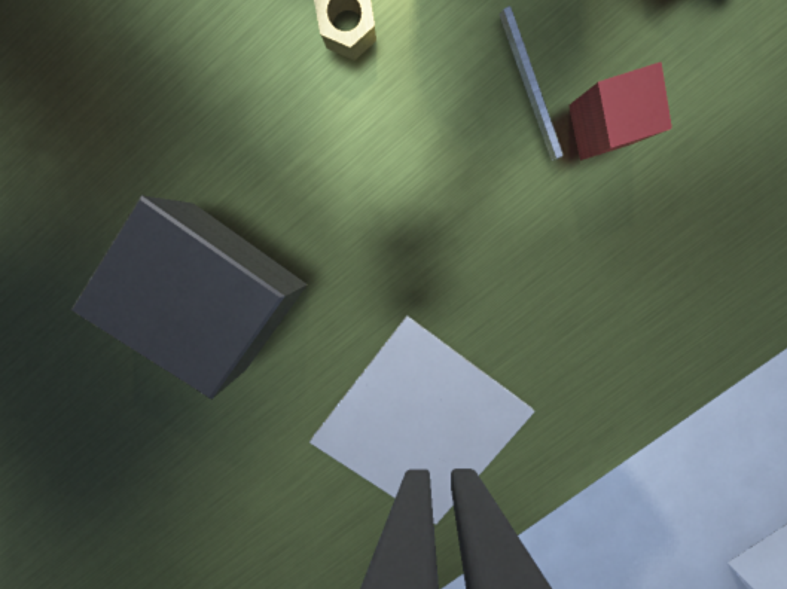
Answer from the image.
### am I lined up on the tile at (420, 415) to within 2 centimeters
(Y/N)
N

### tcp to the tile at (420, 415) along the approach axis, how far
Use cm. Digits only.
10.4

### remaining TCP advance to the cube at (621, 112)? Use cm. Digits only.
8.0

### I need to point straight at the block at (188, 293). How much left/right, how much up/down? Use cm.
10.9 to the left, 4.5 up

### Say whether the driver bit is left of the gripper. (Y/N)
N

